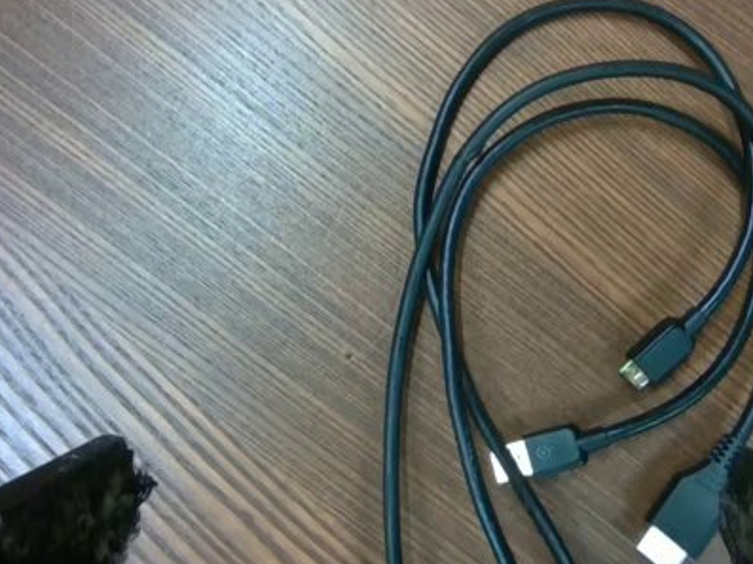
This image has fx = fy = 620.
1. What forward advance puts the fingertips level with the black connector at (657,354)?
4.2 inches.
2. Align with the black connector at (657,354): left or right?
Right.
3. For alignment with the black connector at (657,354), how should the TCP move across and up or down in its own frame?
3.0 inches right; 2.1 inches down.
